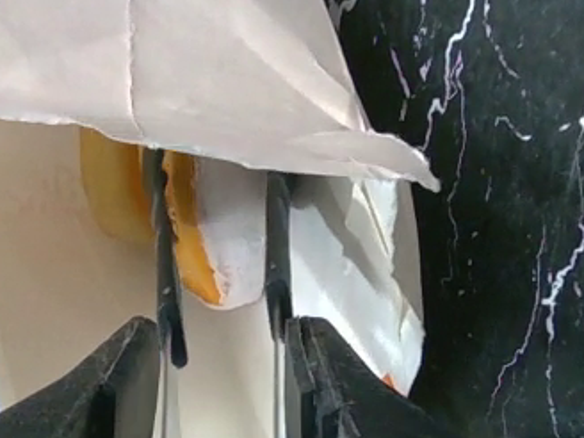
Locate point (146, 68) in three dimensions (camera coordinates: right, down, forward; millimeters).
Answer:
(-29, -30, 155)

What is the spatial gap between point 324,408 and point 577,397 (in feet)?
0.291

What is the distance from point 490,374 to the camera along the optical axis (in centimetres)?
19.8

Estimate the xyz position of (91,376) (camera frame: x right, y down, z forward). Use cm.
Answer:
(-2.8, 2.2, 10.7)

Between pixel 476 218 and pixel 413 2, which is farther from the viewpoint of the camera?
pixel 413 2

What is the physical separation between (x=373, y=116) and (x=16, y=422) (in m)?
0.176

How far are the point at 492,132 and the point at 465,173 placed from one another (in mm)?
15

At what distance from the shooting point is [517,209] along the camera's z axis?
187 millimetres

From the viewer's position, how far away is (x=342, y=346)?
0.123m

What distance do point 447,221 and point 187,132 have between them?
91mm

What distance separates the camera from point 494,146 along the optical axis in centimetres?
19.4

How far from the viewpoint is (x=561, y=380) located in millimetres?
175

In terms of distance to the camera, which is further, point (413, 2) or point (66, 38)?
point (413, 2)

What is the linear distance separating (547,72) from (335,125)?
56 mm

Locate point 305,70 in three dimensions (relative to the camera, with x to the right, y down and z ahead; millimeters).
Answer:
(3, -31, 165)

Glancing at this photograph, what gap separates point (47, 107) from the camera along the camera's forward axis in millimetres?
145

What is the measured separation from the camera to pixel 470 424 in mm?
205

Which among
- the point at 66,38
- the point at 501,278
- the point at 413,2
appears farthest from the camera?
the point at 413,2

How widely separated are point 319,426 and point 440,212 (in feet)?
0.373

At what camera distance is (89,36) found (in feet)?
0.514

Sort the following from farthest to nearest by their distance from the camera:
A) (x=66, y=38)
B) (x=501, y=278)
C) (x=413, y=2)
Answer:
(x=413, y=2), (x=501, y=278), (x=66, y=38)

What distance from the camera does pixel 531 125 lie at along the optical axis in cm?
18.2
